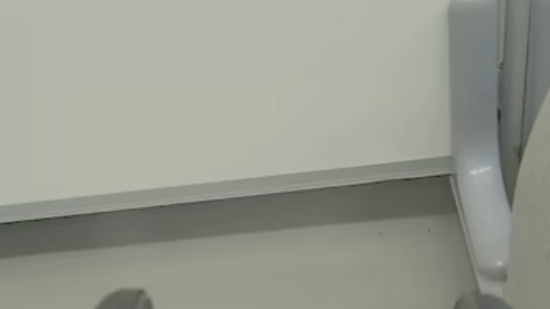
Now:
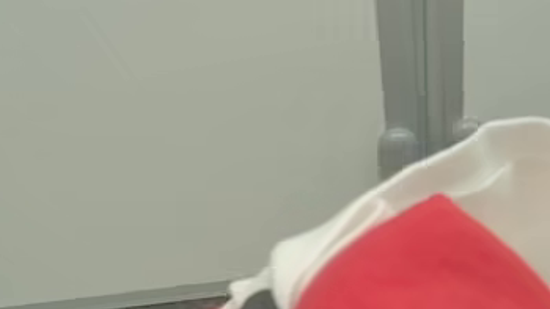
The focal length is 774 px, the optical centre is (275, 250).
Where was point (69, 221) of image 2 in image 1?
[76, 105]
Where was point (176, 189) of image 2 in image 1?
[201, 65]
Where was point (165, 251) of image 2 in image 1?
[188, 142]
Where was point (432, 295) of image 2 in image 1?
moved
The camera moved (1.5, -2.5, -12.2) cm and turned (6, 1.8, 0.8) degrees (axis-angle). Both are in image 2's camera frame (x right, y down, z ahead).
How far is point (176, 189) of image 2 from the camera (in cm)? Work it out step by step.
Match in image 1: (201, 65)
Lens distortion: small
With the camera's turn undone = (201, 65) rotated by (-6, -1.8, -0.8) degrees = (176, 150)
Shift in y = 150 - 189 = -39 px
Pixels from centre = 150 - 250 = -100 px
Depth = (focal length * move down - pixels from centre * move ahead) / shift = (774 * (-2.5) - (-100) * (-12.2)) / (-39) = (-1935 - 1220) / (-39) = -3155 / (-39) = 80.9 cm
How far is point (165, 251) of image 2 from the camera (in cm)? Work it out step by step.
Match in image 1: (188, 142)
Lens distortion: small
With the camera's turn undone = (188, 142) rotated by (-6, -1.8, -0.8) degrees = (163, 225)
Shift in y = 225 - 251 = -26 px
Pixels from centre = 225 - 250 = -25 px
Depth = (focal length * move down - pixels from centre * move ahead) / shift = (774 * (-2.5) - (-25) * (-12.2)) / (-26) = (-1935 - 305) / (-26) = -2240 / (-26) = 86.2 cm
